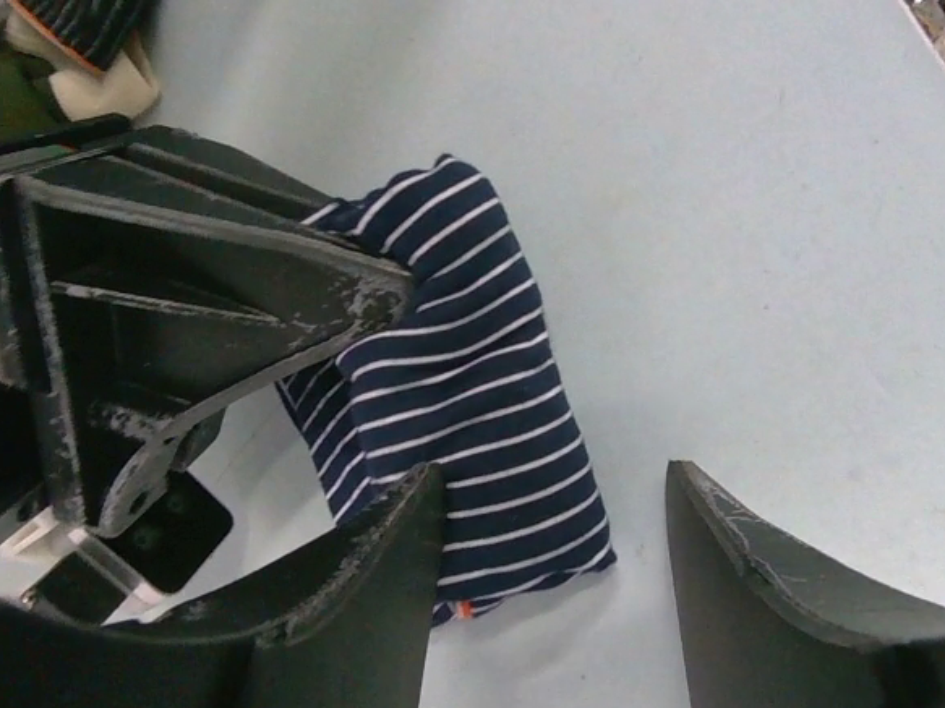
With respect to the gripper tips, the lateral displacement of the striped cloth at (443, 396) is 1.0 inches to the left.
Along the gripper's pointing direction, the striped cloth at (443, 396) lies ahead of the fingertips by 0.8 inches.
